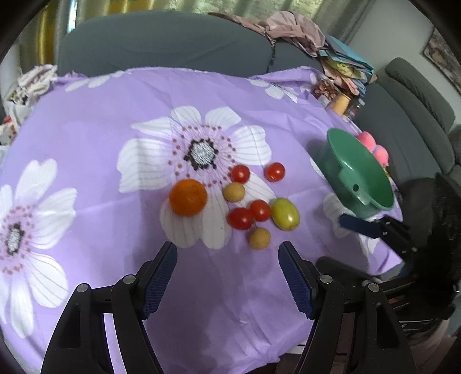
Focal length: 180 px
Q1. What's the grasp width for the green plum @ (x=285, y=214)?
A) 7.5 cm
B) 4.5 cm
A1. B

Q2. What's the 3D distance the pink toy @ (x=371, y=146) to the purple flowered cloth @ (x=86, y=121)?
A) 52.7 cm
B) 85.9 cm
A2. B

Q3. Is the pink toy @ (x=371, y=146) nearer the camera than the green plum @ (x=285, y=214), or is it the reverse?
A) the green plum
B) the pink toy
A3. A

